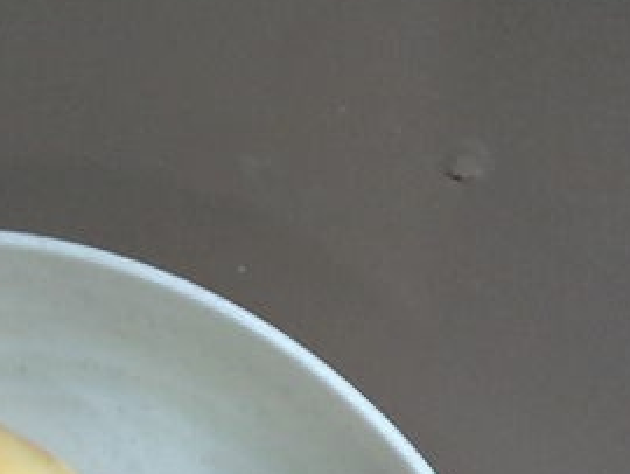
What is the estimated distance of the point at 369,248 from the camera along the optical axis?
6.92 inches

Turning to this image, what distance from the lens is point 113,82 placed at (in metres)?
0.192

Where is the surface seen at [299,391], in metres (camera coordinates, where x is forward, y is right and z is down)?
(0.164, -0.002, 0.023)

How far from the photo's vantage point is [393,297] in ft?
0.571

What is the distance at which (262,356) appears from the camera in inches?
6.49

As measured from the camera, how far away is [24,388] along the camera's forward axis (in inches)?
7.00

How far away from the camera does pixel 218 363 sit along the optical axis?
167 millimetres

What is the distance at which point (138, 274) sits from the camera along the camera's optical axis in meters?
0.166

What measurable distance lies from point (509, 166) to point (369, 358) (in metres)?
0.038

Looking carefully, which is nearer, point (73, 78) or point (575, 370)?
point (575, 370)

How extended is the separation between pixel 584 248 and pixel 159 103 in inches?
2.97

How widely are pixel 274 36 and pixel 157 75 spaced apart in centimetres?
2.2

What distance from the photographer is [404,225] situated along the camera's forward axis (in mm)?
174

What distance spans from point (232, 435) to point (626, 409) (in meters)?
0.061

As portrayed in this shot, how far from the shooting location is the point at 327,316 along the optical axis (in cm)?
17.8

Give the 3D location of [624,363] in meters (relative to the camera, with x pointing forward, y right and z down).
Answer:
(0.161, 0.047, 0.019)

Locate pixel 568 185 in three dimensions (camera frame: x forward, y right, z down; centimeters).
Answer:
(16.5, 3.9, -0.8)

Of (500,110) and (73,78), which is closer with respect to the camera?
(500,110)

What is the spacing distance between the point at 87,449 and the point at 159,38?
2.71 inches
